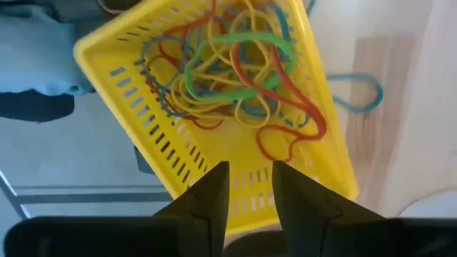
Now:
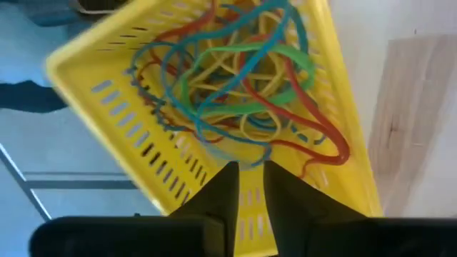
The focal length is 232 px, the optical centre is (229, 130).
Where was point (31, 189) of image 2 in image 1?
[21, 204]
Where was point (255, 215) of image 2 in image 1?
[248, 194]
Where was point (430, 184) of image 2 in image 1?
[402, 167]
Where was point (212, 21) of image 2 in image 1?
[212, 19]
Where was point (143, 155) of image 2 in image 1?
[150, 135]
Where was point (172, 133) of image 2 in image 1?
[174, 120]
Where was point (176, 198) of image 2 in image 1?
[177, 175]
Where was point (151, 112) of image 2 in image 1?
[156, 99]
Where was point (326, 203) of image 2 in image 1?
on the gripper
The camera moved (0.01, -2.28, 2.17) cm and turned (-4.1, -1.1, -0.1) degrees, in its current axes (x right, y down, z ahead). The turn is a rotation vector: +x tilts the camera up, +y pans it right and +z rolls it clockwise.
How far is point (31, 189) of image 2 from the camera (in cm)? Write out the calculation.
Same point in image 1: (21, 204)
Lens distortion: small
With the camera's turn undone = (21, 204) rotated by (4.1, 1.1, 0.1) degrees = (33, 185)
Parallax in y = 185 - 189 = -4 px, too small to triangulate
Estimated depth ≈ 149.5 cm
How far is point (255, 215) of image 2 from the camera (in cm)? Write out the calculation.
Same point in image 1: (248, 194)
Lens distortion: small
With the camera's turn undone = (248, 194) rotated by (4.1, 1.1, 0.1) degrees = (252, 177)
Parallax in y = 177 - 215 = -38 px
Pixels from centre = 177 - 130 = 47 px
Depth = (focal length · move down - pixels from centre · move ahead) / parallax = (232 · (-2.28) - 47 · 2.17) / (-38) = (-528.96 - 101.99) / (-38) = -630.95 / (-38) = 16.6 cm
